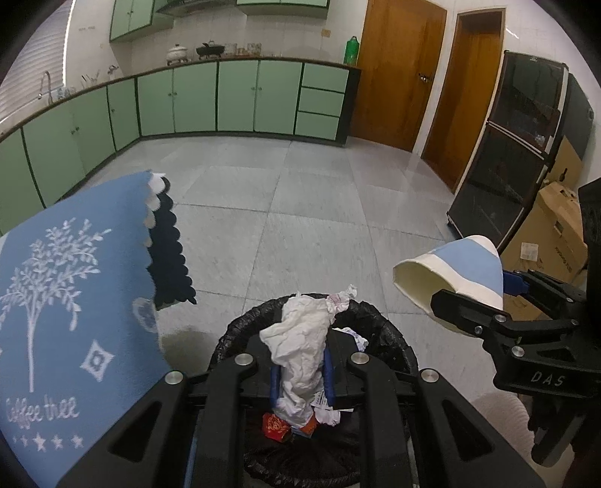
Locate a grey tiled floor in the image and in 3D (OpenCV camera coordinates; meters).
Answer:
(301,195), at (0.002, -0.324, 1.212)

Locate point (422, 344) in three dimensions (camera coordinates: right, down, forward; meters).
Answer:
(0.421, 0.305, 0.675)

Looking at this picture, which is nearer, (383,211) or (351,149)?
(383,211)

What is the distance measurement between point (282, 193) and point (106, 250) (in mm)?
1101

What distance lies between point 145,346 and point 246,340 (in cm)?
25.2

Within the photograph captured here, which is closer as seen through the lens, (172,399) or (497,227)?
(172,399)

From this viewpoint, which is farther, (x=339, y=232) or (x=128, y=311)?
(x=339, y=232)

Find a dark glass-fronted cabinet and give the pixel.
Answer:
(507, 143)

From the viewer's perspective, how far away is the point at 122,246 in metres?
0.171

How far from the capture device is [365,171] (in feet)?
5.161

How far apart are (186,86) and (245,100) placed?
1.957 feet

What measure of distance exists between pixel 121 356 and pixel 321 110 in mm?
2036

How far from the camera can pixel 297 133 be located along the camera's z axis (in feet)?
5.964

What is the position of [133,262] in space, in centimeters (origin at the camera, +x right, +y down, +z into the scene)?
(-15.2, 0.6, 17.0)

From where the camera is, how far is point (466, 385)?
1.824ft

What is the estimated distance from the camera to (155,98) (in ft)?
4.885

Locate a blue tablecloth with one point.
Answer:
(68, 300)

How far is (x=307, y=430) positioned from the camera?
0.394 m

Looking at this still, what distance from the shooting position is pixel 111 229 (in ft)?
0.597

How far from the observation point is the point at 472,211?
98.9cm
